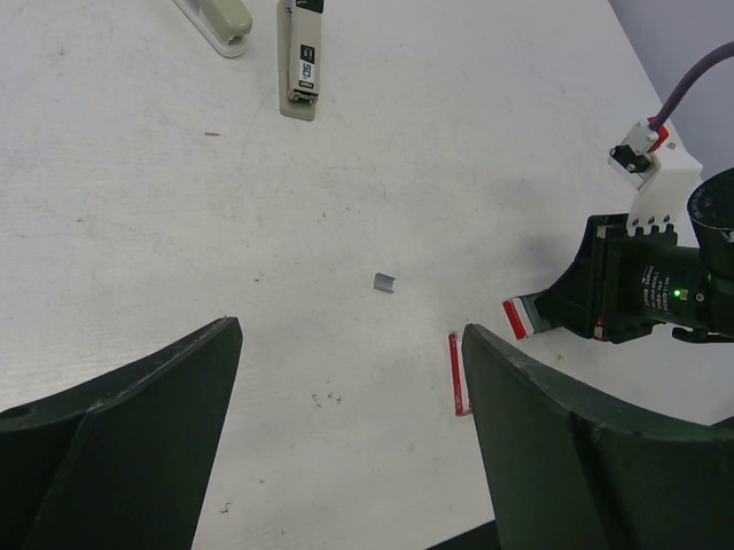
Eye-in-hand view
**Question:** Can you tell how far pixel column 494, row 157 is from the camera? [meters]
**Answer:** I'd estimate 0.50 m.

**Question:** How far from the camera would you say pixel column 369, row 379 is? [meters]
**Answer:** Somewhere near 0.35 m.

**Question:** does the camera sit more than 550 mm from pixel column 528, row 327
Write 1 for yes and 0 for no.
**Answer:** 0

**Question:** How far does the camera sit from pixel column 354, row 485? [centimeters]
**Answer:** Maybe 31 cm.

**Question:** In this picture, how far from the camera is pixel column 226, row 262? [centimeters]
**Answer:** I'd say 33 cm.

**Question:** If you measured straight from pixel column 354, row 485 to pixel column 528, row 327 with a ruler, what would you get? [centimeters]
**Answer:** Best guess: 21 cm.

